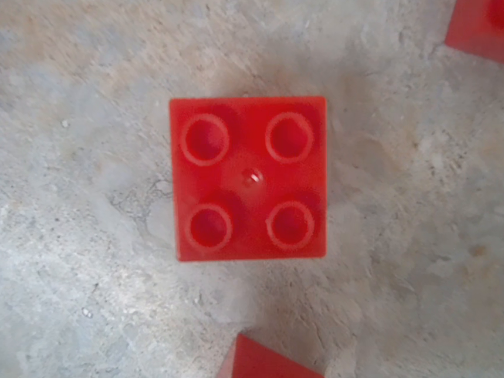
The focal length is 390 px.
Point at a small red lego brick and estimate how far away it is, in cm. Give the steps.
Location: (246, 144)
Opposite edges: (247, 98), (251, 258)
Apparent span = √((251 - 247)² + (258 - 98)²) = 160 px
Physical span ≈ 3.1 cm
Distance from the camera = focal length × physical span / apparent span = 390 × 3.1 / 160 = 7.6 cm
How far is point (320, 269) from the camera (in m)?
0.12
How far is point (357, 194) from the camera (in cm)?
12.2
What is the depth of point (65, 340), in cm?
12.3
